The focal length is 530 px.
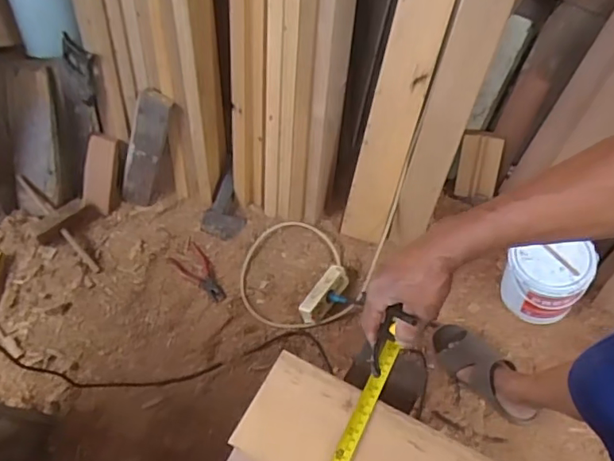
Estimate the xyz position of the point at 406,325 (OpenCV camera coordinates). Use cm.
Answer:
(10.0, 9.6, 53.2)

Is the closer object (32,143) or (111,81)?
(111,81)

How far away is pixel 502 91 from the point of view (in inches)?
55.83

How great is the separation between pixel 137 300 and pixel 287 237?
413 millimetres

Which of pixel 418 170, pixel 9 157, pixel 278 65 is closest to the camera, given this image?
pixel 278 65

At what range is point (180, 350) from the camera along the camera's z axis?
1.309 metres

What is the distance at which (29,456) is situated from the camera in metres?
1.128

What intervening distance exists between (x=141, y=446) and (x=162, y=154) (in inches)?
27.08

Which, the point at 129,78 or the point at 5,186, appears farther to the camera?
the point at 5,186

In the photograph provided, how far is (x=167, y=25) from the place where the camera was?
3.697 ft

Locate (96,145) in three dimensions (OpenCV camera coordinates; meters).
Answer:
(-0.529, -0.213, 1.364)

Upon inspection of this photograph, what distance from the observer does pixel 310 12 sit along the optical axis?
1.040 metres

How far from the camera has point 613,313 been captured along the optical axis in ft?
4.088

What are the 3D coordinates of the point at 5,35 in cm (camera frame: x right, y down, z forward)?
(-80.6, -52.1, 145.9)

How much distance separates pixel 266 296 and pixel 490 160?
701 mm

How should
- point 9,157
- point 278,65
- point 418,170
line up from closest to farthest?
1. point 278,65
2. point 418,170
3. point 9,157

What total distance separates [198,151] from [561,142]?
90.4cm

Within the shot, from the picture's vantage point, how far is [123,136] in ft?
4.427

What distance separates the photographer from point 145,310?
1358mm

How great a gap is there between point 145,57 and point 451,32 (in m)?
0.660

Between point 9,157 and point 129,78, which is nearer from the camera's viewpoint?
point 129,78

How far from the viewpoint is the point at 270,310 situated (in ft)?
4.416

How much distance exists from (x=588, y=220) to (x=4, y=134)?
57.03 inches
